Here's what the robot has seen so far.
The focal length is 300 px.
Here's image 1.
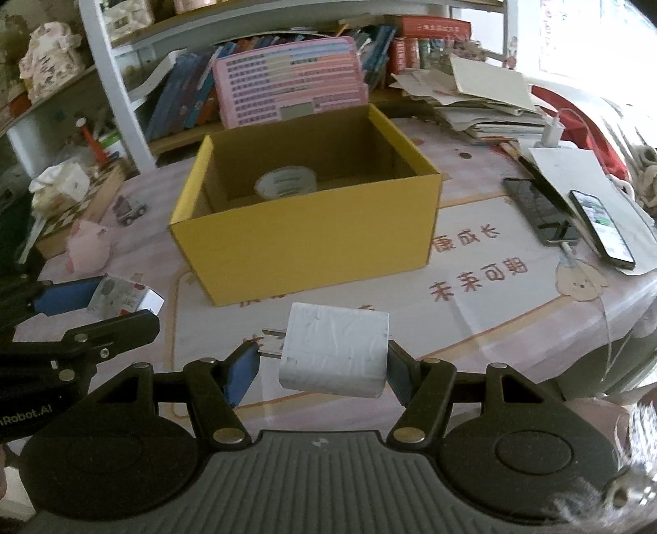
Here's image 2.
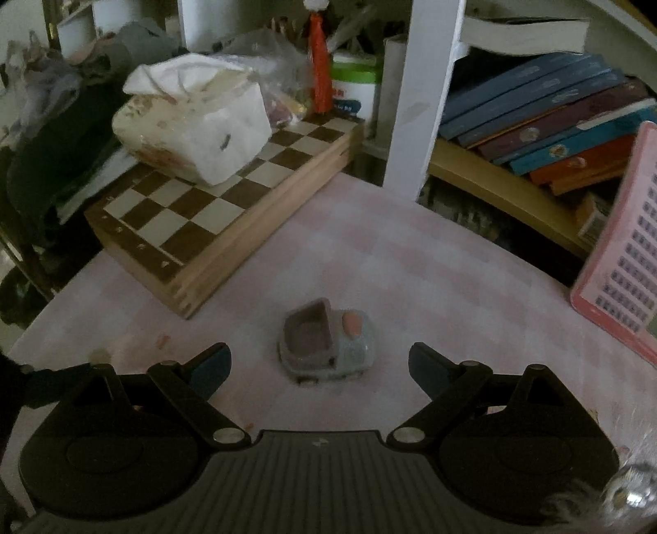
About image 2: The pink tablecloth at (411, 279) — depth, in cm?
24.6 centimetres.

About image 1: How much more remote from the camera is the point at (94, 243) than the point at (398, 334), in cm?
8.7 centimetres.

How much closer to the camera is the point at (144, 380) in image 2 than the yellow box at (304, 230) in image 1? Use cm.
18.6 centimetres.

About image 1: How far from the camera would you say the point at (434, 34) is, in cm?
57.3 centimetres.

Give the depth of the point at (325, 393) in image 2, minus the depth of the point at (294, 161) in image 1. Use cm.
-23.9 centimetres.

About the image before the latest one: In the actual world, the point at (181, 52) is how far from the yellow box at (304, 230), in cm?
69.5 centimetres.

